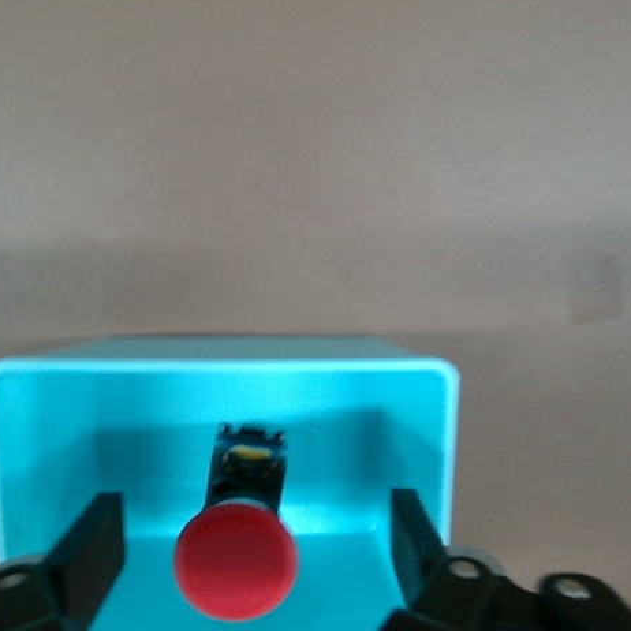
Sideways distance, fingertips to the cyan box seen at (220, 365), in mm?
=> My estimate is 12 mm left.
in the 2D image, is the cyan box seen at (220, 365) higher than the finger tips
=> Yes.
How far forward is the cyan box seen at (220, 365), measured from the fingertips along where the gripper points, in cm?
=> Around 0.8 cm to go.
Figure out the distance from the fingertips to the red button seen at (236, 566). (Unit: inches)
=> My estimate: 0.7 in.
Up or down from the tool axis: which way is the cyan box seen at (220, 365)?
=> Go up.
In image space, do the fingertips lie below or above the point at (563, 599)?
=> The fingertips appear above the point at (563, 599) in the 2D image.
